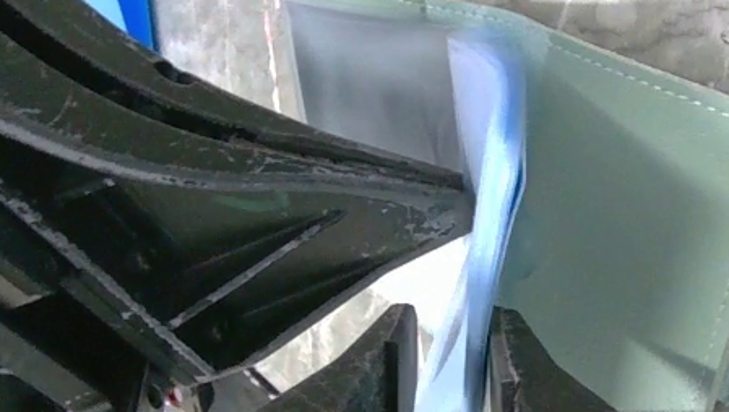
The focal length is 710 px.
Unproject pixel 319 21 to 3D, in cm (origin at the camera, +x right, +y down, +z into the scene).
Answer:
(-1.1, -5.0, 19.8)

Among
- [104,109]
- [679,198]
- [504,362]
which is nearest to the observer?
[504,362]

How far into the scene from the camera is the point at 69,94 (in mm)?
150

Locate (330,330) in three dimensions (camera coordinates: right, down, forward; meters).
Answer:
(-0.013, 0.052, 0.297)

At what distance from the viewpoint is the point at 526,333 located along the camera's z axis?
4.69 inches

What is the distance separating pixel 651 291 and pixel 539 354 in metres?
0.052

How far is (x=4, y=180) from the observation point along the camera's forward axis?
0.147 metres

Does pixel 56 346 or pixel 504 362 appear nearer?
pixel 504 362

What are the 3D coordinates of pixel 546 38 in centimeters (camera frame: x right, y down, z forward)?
(4.0, -3.7, 15.3)

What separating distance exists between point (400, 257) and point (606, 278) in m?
0.055

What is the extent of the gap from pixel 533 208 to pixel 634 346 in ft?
0.133

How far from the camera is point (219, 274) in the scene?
0.587 feet

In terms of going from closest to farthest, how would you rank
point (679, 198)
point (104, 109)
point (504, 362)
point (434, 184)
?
1. point (504, 362)
2. point (679, 198)
3. point (104, 109)
4. point (434, 184)

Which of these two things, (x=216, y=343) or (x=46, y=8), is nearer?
(x=46, y=8)

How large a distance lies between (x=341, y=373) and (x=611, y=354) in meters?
0.081

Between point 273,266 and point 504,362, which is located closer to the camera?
point 504,362

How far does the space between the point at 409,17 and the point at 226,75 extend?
0.464 feet

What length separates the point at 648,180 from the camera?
13.8 centimetres

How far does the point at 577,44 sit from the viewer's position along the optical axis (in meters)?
0.146

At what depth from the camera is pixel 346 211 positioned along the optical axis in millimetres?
174

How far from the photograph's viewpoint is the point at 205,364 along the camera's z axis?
183 millimetres

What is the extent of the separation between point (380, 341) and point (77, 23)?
10.0 cm

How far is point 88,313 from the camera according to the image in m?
0.177
